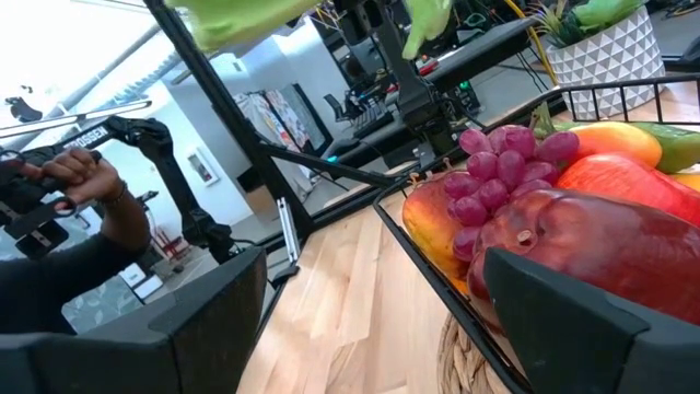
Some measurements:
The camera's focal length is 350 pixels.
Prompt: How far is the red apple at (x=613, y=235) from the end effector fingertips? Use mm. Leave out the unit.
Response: 67

